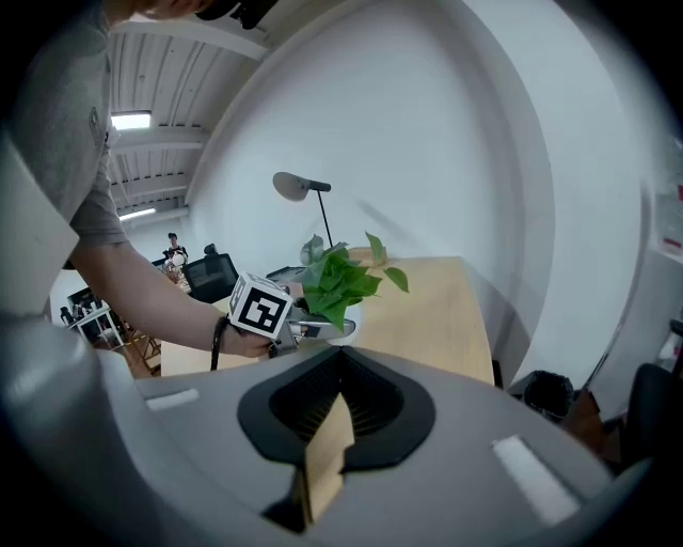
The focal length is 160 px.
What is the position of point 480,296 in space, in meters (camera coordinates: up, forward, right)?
(-0.127, 0.651, 0.684)

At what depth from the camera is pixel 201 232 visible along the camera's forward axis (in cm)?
286.0

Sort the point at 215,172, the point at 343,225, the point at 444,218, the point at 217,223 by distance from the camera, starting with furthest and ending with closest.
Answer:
1. the point at 217,223
2. the point at 215,172
3. the point at 343,225
4. the point at 444,218

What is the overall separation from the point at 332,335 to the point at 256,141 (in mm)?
1765

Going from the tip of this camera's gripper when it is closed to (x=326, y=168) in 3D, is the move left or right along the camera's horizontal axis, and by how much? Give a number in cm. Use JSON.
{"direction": "left", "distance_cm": 9.6}

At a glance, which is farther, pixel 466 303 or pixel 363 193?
pixel 363 193

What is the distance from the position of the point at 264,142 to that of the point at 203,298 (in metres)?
1.446

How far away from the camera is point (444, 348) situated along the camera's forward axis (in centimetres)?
22.7

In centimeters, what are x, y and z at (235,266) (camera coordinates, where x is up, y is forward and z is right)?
(6.4, 214.0, -159.1)

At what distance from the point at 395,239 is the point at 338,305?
68.2 centimetres

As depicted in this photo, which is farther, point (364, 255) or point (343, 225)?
point (343, 225)

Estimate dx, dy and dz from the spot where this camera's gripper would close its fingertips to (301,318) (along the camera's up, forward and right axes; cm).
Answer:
(-2.0, 12.9, -5.5)

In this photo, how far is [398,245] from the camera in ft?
2.710

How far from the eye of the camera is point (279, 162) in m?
1.094

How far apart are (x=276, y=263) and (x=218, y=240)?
5.667ft

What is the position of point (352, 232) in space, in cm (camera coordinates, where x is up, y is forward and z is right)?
(23.1, 95.1, 6.1)

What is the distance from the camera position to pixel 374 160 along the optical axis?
29.50 inches

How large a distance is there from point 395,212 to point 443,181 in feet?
0.907

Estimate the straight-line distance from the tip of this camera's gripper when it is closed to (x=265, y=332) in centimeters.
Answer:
14.4

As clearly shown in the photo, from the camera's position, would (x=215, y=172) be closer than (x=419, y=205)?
No

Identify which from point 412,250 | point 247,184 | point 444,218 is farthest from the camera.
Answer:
point 247,184

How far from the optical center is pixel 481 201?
0.549 meters

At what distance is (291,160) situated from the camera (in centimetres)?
102.4

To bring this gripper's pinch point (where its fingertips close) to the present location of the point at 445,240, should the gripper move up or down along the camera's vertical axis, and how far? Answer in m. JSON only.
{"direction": "up", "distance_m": 0.197}

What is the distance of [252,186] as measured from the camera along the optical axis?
1361mm

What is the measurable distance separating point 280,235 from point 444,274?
1267mm

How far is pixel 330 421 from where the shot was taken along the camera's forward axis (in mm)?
156
